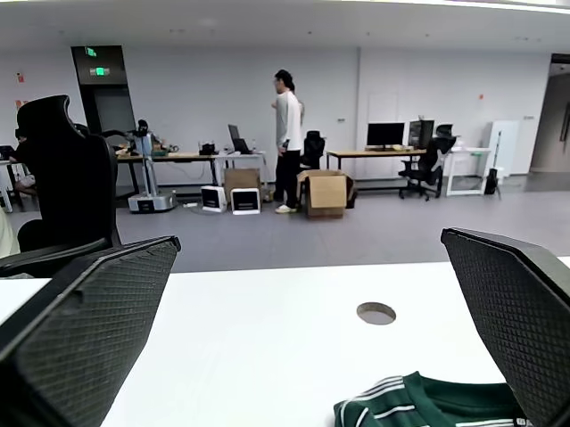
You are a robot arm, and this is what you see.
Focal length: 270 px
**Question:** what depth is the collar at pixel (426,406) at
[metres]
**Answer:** 0.214

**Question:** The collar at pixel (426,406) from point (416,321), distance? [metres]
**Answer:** 0.127

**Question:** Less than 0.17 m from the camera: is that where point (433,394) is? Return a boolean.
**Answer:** false

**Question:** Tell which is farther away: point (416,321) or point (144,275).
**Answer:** point (416,321)

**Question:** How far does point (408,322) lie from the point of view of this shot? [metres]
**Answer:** 0.330

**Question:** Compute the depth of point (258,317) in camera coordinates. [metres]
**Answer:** 0.347

